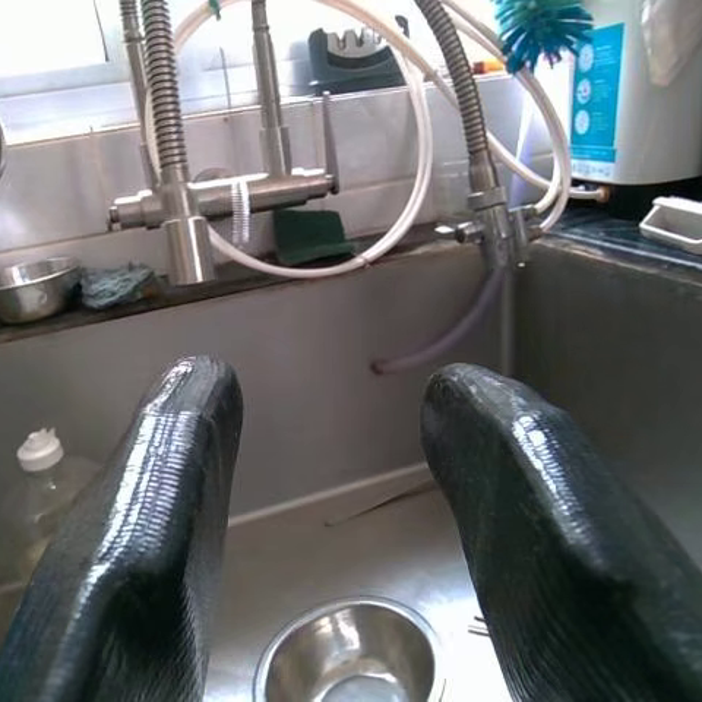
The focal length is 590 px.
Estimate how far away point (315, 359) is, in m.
0.531
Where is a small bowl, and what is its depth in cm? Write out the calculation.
Position in the image: (351, 655)
Opposite edges: (266, 649), (433, 649)
Apparent span = 433 - 266 = 167 px
Real span ≈ 11.9 cm
Depth = focal length × real span / apparent span = 590 × 11.9 / 167 = 42.0 cm
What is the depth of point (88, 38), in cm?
53.5
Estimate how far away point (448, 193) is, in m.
0.550
